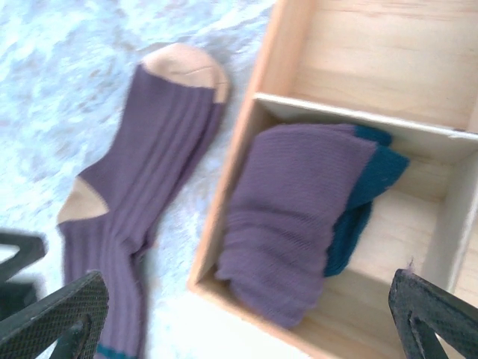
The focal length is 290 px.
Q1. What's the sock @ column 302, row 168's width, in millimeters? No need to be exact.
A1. 53 millimetres

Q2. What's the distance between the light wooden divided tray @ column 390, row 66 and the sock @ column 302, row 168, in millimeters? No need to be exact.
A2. 96 millimetres

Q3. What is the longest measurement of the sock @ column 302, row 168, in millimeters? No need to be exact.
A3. 93 millimetres

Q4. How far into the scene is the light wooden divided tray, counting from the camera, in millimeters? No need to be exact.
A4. 173 millimetres

